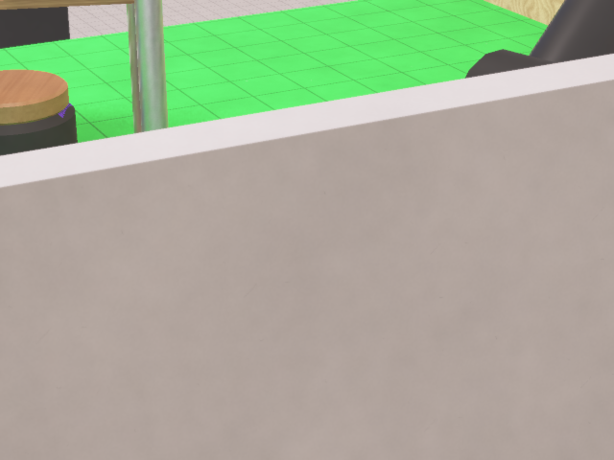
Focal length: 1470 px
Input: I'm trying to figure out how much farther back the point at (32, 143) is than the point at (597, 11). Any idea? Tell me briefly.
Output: 219 mm behind.
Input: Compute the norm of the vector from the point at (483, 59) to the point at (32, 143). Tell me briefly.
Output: Straight line: 354 mm.
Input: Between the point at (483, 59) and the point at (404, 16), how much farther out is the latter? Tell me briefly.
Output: By about 833 mm.
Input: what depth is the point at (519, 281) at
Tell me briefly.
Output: Looks like 405 mm.
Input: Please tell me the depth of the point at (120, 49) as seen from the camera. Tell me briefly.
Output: Roughly 1468 mm from the viewpoint.
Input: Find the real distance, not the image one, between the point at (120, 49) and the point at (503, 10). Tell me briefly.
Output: Just about 423 mm.
